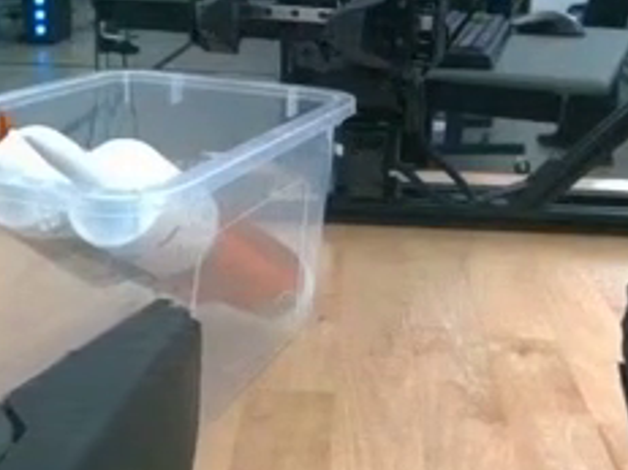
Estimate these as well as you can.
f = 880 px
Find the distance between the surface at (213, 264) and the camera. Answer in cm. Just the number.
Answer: 42.1
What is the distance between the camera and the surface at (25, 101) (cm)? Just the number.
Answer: 51.3
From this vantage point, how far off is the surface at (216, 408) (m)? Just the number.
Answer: 0.481
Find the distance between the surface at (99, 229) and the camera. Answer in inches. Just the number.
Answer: 14.3
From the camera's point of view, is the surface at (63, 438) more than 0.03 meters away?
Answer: yes
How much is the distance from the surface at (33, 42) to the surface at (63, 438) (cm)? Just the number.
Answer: 549.5
